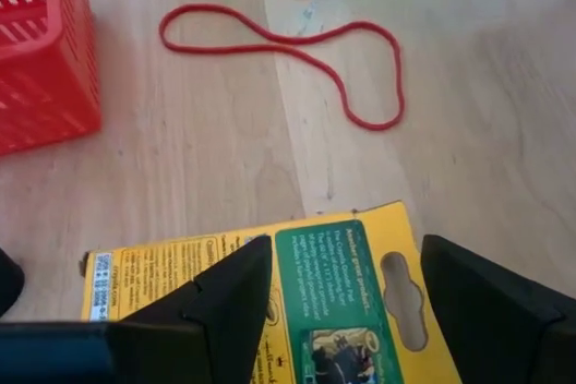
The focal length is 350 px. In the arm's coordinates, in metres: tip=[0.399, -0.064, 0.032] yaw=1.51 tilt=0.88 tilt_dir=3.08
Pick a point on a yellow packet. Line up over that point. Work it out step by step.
Yellow packet: at (287, 291)
Where the gripper would land: (340, 269)
Offset right in the image ~ -0.019 m
Offset up in the image ~ -0.008 m
Image right, in the arm's axes = (cos(yaw), sin(yaw)) = (cos(1.51), sin(1.51)) = (0.061, 0.998)
Image up, in the arm's axes = (-sin(yaw), cos(yaw)) = (-0.998, 0.061)
Move = offset right * image right + offset up * image up = -0.019 * (0.061, 0.998) + (-0.008) * (-0.998, 0.061) = (0.007, -0.019) m
Target = tip + move = (0.399, -0.064) + (0.007, -0.019) = (0.406, -0.083) m
Distance to move = sqrt(0.007**2 + (-0.019)**2) = 0.02025 m
Lined up already (within 0.02 m)? 0.02025 >= 0.02, so no
